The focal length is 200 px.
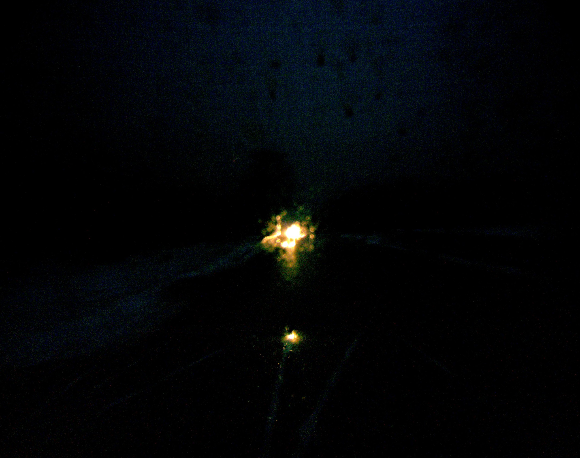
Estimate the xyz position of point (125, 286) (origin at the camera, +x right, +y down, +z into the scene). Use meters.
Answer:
(-6.39, 2.13, 7.87)

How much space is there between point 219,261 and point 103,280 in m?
5.07

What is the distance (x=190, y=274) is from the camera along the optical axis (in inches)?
337

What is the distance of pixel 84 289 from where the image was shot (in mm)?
7823

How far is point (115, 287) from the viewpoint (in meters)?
7.81

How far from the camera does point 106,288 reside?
7624 mm

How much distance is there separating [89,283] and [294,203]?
31229 mm

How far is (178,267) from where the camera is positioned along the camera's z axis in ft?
36.9

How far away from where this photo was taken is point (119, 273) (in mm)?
10708

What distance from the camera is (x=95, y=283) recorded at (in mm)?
8747

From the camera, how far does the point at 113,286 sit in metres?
7.91

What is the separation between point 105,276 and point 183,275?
5100 mm

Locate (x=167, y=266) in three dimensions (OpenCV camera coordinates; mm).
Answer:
(-7213, 2055, 11853)

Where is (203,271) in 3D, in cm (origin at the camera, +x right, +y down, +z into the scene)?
(-394, 179, 911)

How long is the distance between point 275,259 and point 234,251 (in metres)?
6.73

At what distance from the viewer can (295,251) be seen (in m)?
14.2
